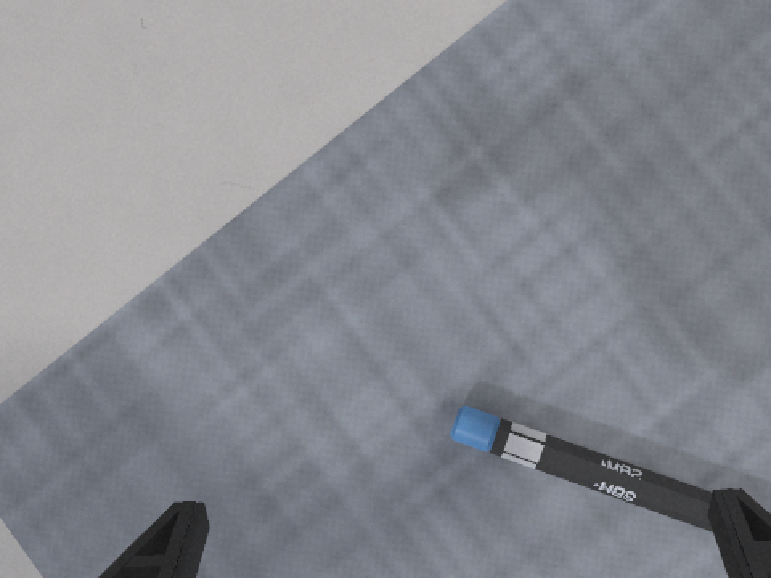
So if I just push forward from here, do I pass within 2 cm of the pencil? True or false?
false
Measured only along the gripper's pointing direction, how far away from the fingertips is the pencil?
The forward offset of the pencil from the gripper's fingertips along the gripper's axis is 4.1 cm.
Looking at the image, how far left or right of the fingertips is pixel (434, 527)?
With respect to the gripper tips, the lateral displacement of pixel (434, 527) is 0.5 cm left.
